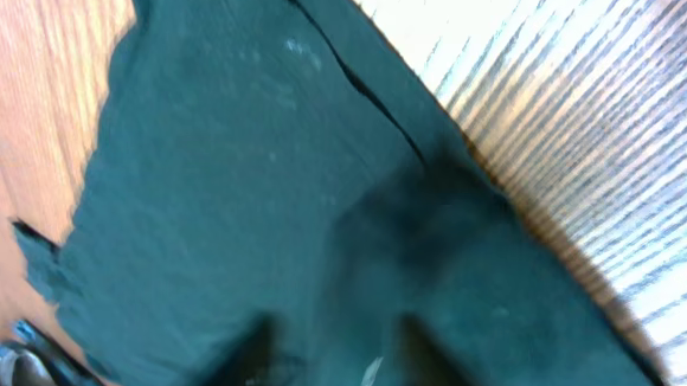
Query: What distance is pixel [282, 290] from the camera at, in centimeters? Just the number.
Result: 20.7
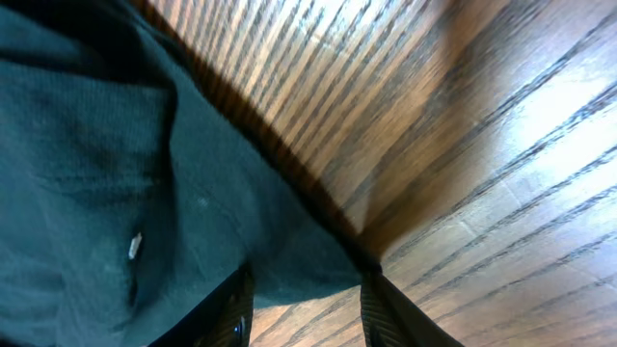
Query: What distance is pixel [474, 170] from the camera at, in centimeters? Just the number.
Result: 7.2
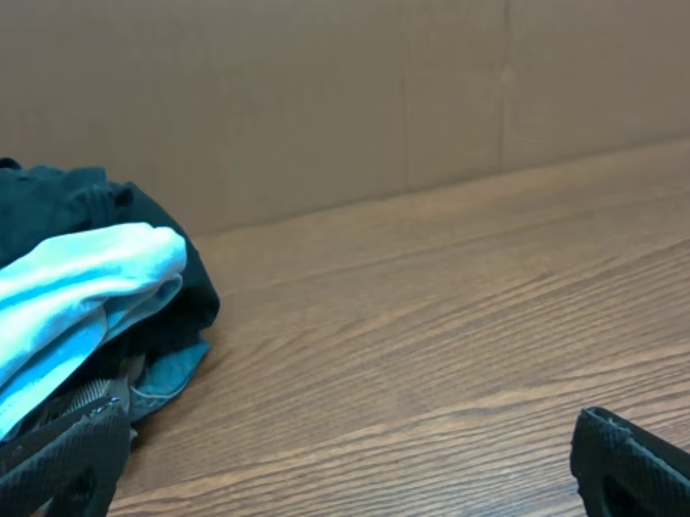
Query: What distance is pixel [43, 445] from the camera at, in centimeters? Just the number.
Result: 7.3
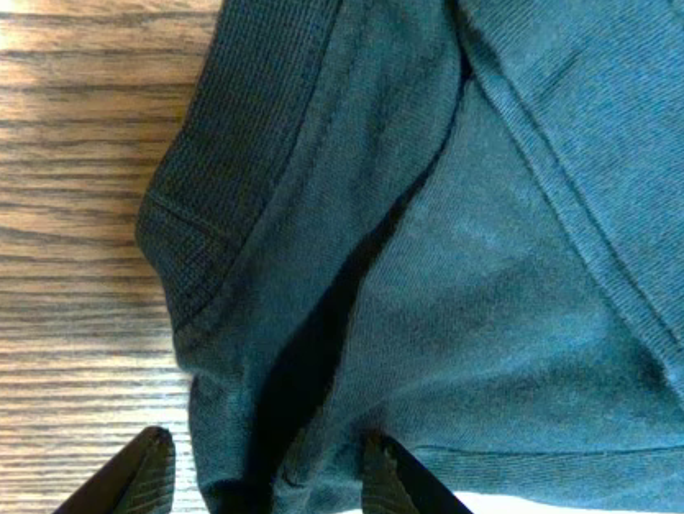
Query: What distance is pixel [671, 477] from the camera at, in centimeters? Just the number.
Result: 13.3
